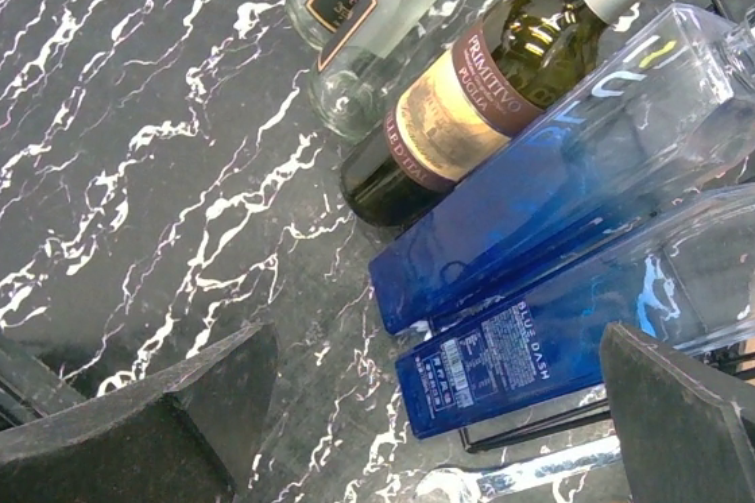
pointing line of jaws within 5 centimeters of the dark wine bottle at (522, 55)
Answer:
No.
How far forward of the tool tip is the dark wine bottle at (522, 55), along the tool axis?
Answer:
8.4 inches.
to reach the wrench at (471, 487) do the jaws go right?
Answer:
Yes.
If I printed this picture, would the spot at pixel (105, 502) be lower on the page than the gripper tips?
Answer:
Yes.
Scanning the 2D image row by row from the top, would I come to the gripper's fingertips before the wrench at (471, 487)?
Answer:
Yes.
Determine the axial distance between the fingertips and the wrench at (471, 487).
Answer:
2.4 inches.
